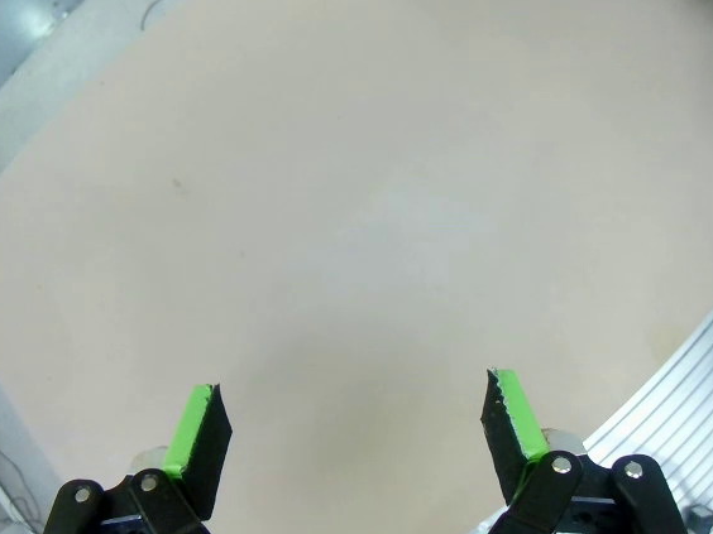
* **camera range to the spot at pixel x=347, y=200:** 39.8 cm
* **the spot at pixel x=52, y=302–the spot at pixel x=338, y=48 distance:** 38.5 cm
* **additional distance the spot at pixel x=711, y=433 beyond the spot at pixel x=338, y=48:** 12.7 cm
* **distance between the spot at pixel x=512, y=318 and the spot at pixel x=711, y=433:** 48.7 cm
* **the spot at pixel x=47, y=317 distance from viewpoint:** 40.1 cm
